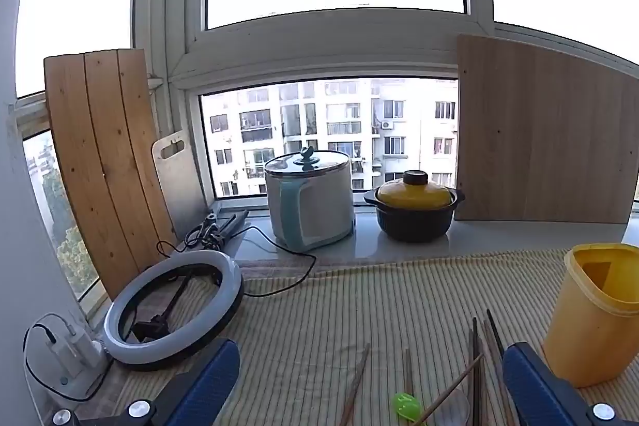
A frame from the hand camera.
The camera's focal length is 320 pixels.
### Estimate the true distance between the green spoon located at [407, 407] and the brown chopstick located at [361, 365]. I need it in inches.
The distance is about 3.1 in.

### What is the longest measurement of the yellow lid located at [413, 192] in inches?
It's about 5.5 in long.

